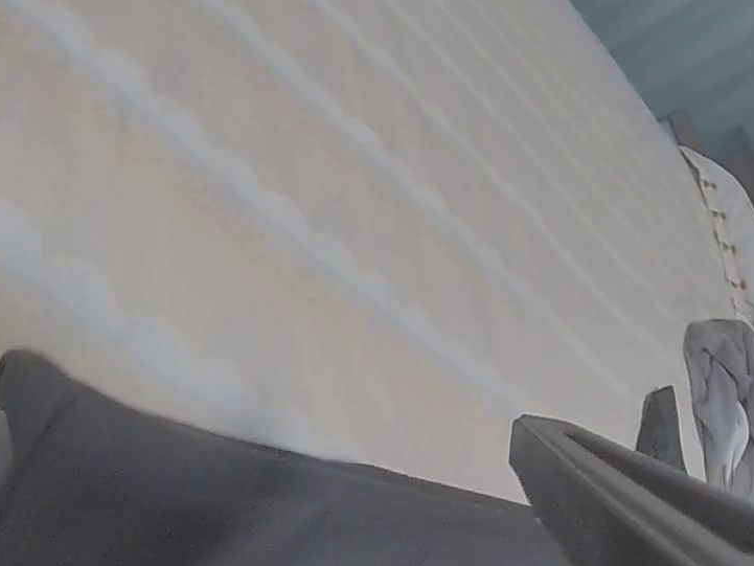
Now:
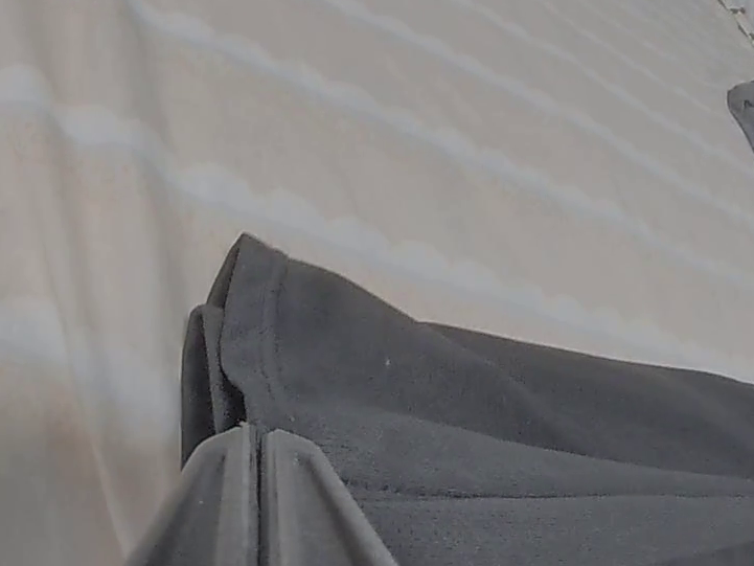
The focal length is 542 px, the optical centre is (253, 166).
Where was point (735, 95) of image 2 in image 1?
[694, 335]
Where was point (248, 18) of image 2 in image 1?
[116, 219]
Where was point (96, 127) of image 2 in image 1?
out of view
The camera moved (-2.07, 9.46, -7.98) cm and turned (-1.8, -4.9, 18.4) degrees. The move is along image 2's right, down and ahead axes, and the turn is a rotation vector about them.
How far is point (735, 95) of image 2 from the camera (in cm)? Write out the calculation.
Match in image 1: (694, 335)
Lens distortion: too large to triangulate
Depth by eye ~ 54.6 cm
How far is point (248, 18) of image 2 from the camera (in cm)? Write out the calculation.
Match in image 1: (116, 219)
Lens distortion: small
With the camera's turn undone = (116, 219) rotated by (1.8, 4.9, -18.4) degrees = (184, 234)
Shift in y = 234 - 18 = 216 px
Pixels from centre = 234 - 166 = 68 px
Depth = (focal length * move down - pixels from centre * move ahead) / shift = (542 * 9.46 - 68 * (-7.98)) / 216 = (5127.32 - (-542.64)) / 216 = 5669.96 / 216 = 26.2 cm
